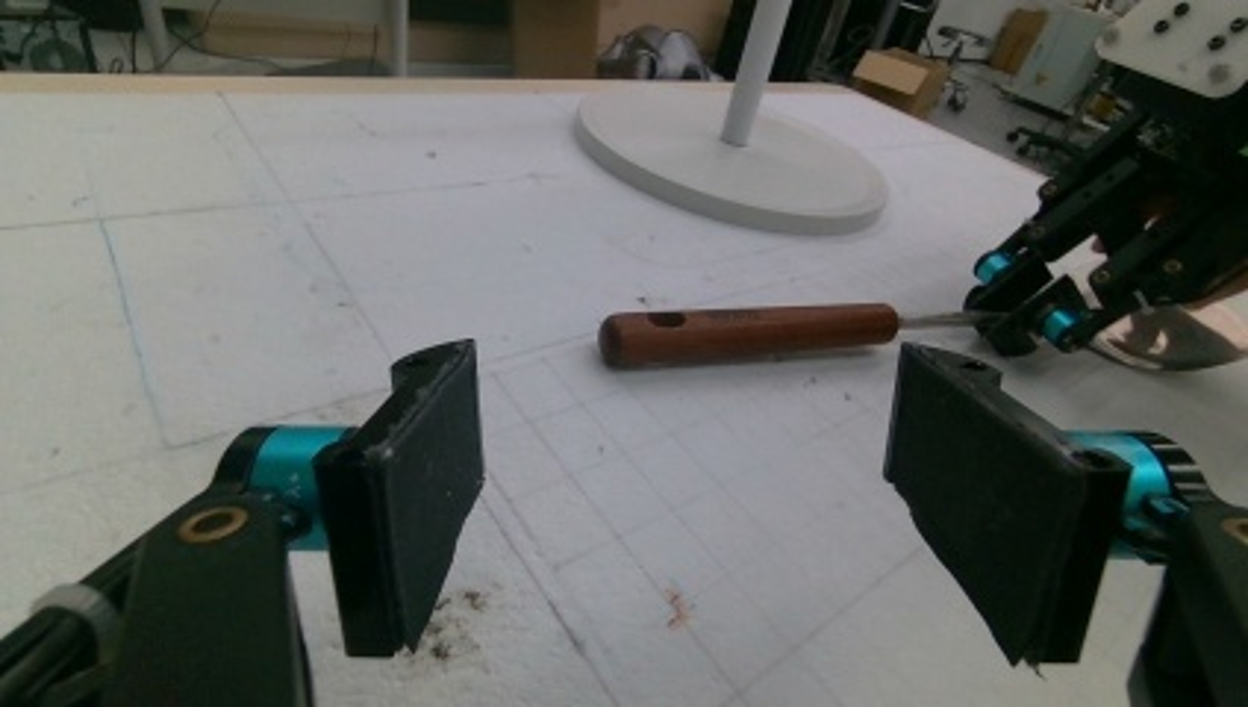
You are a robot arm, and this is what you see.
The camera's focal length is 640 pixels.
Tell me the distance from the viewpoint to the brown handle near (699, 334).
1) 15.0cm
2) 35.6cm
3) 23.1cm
3
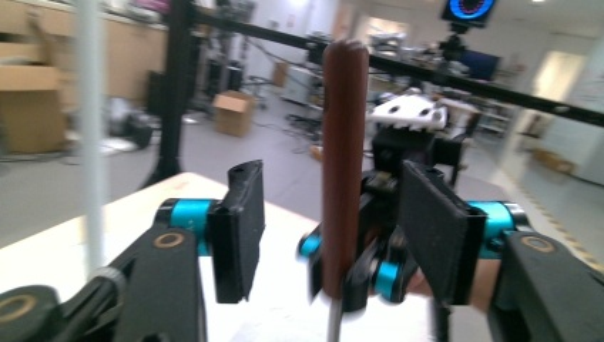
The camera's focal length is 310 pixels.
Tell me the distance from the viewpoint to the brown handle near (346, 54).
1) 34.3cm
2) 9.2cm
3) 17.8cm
2
